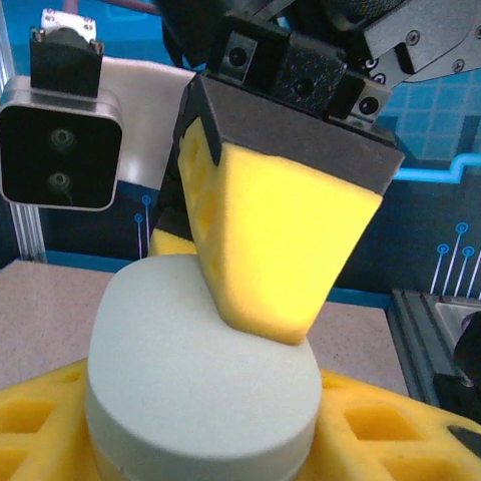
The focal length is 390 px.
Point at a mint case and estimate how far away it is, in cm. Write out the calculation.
Position in the image: (193, 372)
Edges: (87, 367), (318, 367)
Span in the image = 318 − 87 = 231 px
True span ≈ 3.8 cm
Distance from the camera = focal length × true span ÷ span in the image = 390 × 3.8 ÷ 231 = 6.4 cm
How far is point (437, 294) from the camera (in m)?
0.654
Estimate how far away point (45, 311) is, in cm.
63.4
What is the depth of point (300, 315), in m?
0.070
